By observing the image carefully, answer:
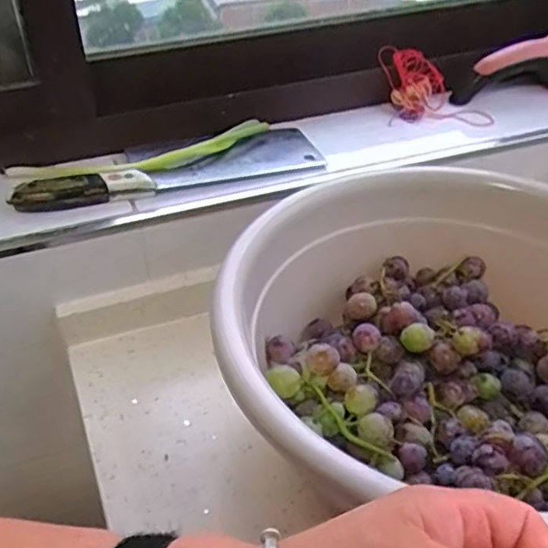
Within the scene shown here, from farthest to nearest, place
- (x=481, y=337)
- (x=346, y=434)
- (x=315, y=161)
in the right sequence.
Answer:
1. (x=315, y=161)
2. (x=481, y=337)
3. (x=346, y=434)

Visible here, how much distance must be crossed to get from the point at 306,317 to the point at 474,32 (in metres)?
0.43

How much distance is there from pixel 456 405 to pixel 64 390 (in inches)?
15.72

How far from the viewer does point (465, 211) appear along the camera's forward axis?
0.56 m

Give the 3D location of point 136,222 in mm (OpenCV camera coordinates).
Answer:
(-126, -46, 553)

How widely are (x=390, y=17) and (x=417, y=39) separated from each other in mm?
39

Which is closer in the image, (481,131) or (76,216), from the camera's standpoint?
(76,216)

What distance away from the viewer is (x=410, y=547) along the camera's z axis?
0.644 ft

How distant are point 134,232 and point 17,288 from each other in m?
0.11

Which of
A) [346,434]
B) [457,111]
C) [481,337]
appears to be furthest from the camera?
[457,111]

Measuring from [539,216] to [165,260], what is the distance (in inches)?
13.15

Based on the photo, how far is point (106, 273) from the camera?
564 millimetres

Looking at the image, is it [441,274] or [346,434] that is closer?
[346,434]

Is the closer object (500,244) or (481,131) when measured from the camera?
(500,244)

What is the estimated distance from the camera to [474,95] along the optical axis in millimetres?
724

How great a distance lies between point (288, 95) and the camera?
2.151 ft

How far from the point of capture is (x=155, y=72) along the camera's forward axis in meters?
0.63

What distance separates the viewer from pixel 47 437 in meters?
0.66

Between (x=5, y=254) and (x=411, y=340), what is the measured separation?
34.9 centimetres

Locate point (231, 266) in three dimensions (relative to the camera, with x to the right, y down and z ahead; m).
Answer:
(-0.033, -0.005, 0.464)

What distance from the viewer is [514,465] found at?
1.318ft

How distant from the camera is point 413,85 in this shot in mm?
698

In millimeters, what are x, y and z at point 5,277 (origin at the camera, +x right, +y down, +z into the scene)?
(-233, 3, 516)
